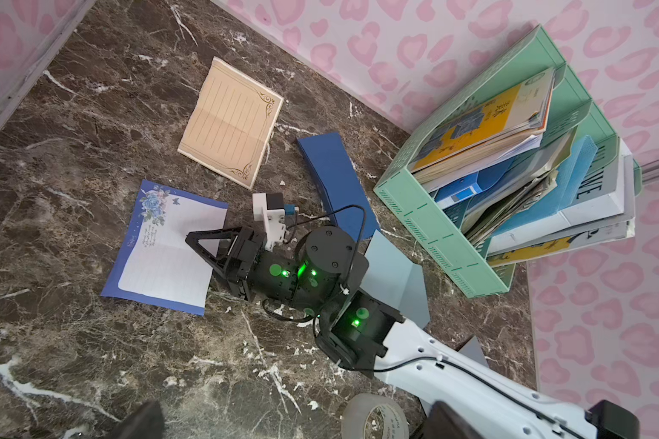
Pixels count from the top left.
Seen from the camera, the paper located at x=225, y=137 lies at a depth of 19in.
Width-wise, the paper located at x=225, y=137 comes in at 5in.
